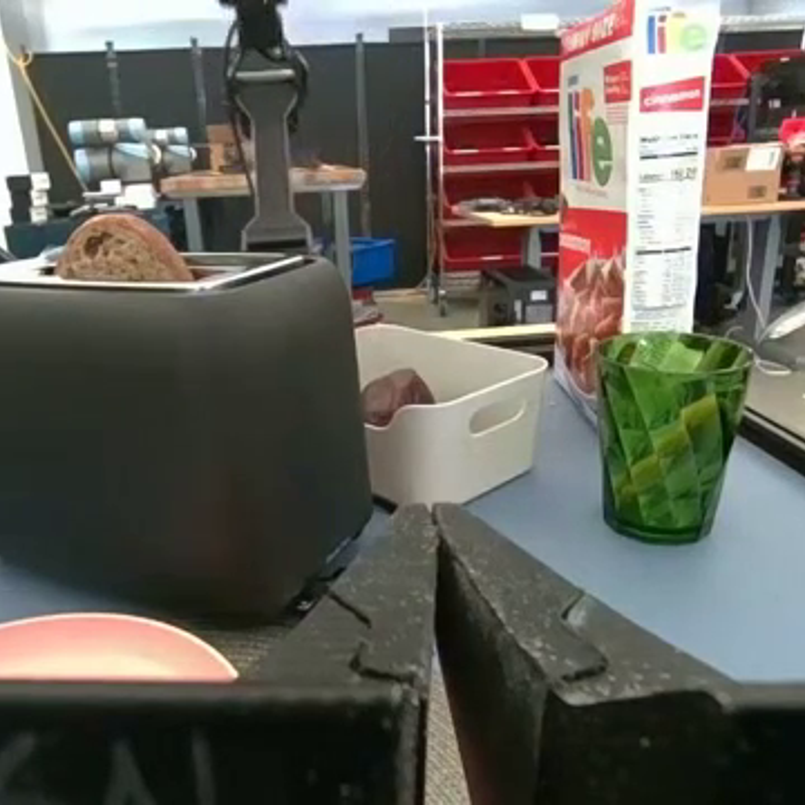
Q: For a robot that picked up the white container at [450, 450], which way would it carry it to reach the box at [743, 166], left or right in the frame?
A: right
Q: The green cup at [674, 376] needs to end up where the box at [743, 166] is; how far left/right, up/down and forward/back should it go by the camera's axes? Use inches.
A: right: 56.7 inches, up: 38.7 inches, forward: 101.4 inches
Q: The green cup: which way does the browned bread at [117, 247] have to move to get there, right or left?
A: right
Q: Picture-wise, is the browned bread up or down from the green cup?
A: up
